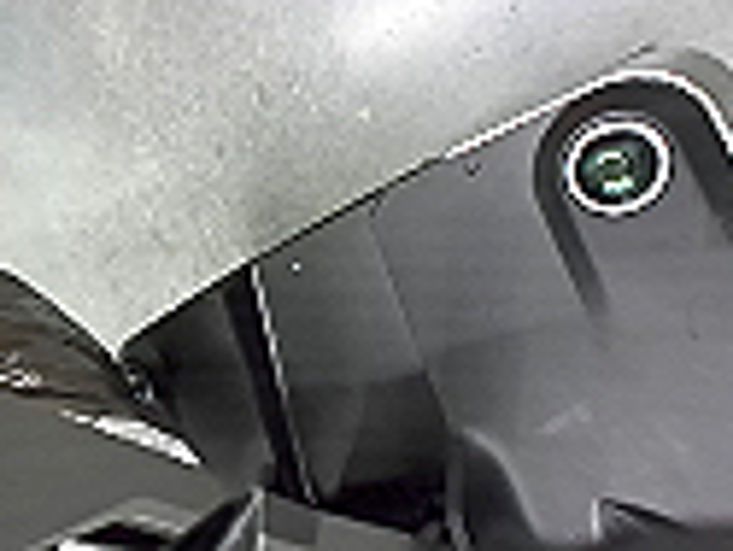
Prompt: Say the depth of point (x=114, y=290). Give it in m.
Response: 1.057 m

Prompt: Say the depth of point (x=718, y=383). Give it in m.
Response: 0.298 m

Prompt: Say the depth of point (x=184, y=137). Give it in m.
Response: 0.860 m

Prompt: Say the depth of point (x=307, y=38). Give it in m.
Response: 0.709 m

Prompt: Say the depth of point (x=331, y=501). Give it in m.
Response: 0.506 m

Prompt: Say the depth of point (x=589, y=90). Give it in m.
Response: 0.316 m

